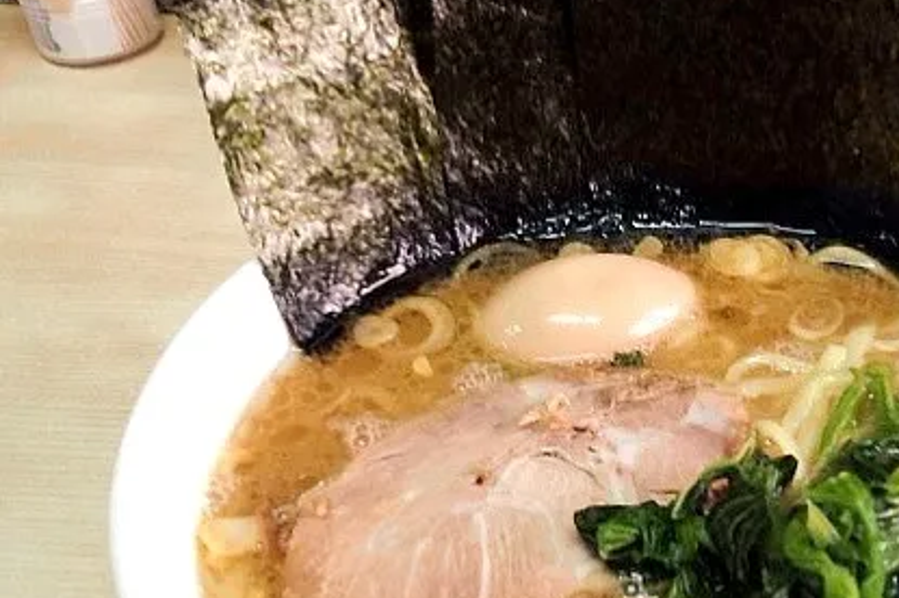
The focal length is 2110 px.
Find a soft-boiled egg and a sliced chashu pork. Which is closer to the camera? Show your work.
Soft-boiled egg: pixel (588, 308), depth: about 48.6 cm
Sliced chashu pork: pixel (479, 521), depth: about 42.5 cm
Compare the depths: 42.5 < 48.6
Answer: sliced chashu pork
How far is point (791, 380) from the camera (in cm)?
47.5
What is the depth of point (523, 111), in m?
0.508
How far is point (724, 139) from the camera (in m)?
0.513
